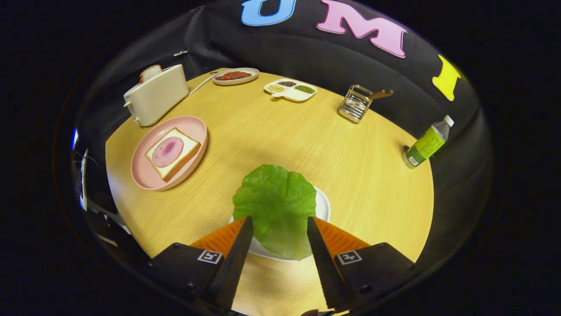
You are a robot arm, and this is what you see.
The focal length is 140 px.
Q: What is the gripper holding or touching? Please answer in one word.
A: Lettuce
Q: Judge whether the point at <332, 155> lies more than 40 centimetres away from the camera. Answer in JSON.
A: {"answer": false}
Q: Where along the depth axis is the spot at <172, 152>, counting from the camera, in cm? Round it. Answer in JSON.
A: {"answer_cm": 21}
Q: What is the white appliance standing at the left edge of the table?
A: A toaster
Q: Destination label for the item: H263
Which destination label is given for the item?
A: Label H263
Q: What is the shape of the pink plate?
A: The pink plate is round.
Q: How much distance separates the camera from the point at <248, 122>, in cm? Round it. Answer in JSON.
A: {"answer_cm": 33}
